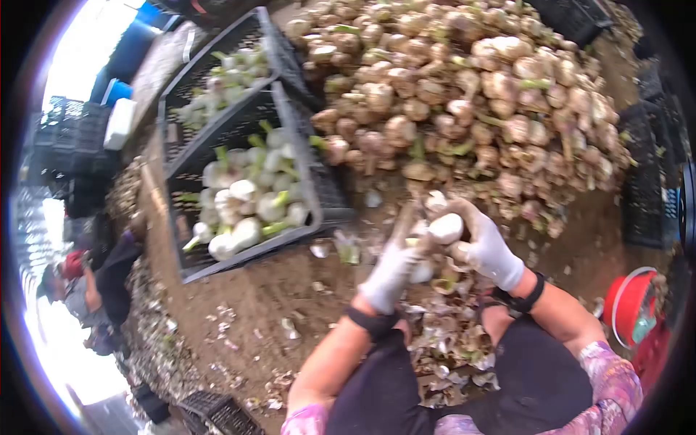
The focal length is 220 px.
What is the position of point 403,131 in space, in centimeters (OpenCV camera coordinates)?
(8.3, -14.9, 38.0)

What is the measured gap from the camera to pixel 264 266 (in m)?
0.599

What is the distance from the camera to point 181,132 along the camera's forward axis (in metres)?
0.531

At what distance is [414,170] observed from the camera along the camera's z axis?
413mm

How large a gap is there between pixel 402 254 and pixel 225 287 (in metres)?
0.663

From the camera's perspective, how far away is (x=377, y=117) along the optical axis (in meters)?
0.406

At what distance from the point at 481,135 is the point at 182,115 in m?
0.806

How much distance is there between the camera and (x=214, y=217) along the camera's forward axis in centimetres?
49.8

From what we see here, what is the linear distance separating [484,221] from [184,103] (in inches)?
33.02

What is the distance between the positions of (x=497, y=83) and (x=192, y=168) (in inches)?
27.29

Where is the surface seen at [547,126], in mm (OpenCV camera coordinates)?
(354, -162, 276)

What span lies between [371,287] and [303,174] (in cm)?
18.6

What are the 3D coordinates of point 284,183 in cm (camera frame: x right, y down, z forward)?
(-16.6, -6.9, 49.1)

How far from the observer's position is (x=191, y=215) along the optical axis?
48.8 centimetres

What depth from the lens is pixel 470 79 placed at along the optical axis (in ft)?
1.000

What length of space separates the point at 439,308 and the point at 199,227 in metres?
0.621

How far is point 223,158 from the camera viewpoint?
0.427 meters

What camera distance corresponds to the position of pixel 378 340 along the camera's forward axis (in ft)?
1.055
